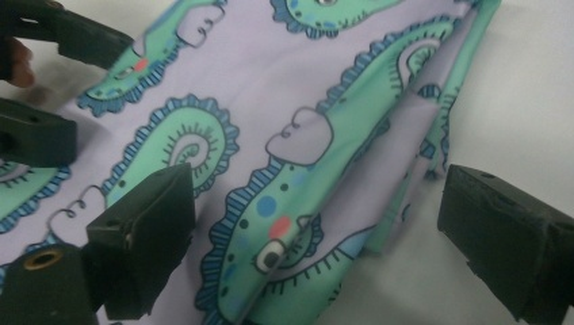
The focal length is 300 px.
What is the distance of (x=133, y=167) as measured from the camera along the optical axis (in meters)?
0.11

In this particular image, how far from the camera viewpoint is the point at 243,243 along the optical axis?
0.284ft

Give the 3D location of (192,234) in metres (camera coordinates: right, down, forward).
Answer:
(-0.030, 0.023, 0.093)

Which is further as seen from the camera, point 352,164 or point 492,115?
point 492,115

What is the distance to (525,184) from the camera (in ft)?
0.32

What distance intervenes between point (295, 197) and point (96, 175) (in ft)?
0.28

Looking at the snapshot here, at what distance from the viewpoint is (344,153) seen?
0.293 ft

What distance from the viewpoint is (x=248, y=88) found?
0.366 ft

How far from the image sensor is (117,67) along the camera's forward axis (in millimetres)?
141

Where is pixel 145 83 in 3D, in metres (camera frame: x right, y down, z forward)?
(-0.059, -0.033, 0.122)

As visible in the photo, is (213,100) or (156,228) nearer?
(156,228)

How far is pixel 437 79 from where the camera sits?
101 mm

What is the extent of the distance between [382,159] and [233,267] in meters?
0.06

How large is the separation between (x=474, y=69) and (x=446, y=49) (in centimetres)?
2.8

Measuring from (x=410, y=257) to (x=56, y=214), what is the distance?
132mm

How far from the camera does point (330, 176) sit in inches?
3.41

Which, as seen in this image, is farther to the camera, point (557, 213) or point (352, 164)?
point (352, 164)

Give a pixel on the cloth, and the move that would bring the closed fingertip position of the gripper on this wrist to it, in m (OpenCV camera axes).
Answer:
(271, 87), offset (-0.014, -0.035, -0.002)
